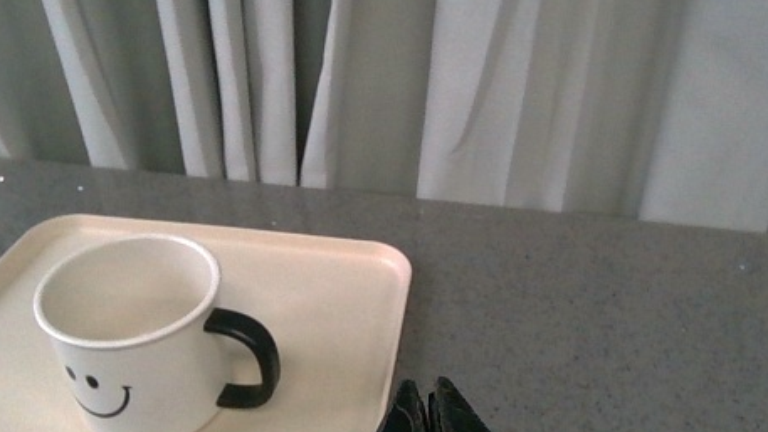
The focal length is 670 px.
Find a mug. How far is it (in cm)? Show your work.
Location: (126, 311)
Edge pixels: (116, 240), (197, 429)
Apparent size = √((197 - 116)² + (429 - 240)²) = 206 px
Actual size ≈ 11.7 cm
Distance = focal length · actual size / apparent size = 670 · 11.7 / 206 = 38.1 cm
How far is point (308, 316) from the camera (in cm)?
46.5
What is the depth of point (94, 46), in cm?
57.5
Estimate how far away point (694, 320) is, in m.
0.465
